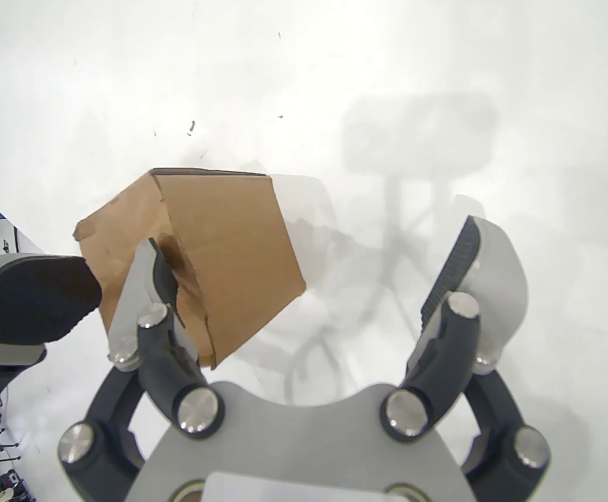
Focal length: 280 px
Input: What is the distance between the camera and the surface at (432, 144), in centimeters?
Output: 13.3
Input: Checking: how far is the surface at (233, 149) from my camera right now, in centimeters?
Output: 18.4
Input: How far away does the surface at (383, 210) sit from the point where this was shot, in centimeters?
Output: 15.0
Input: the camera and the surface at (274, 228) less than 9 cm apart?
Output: No.
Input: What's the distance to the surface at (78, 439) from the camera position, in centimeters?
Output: 6.3
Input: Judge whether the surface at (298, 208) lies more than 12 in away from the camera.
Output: No.
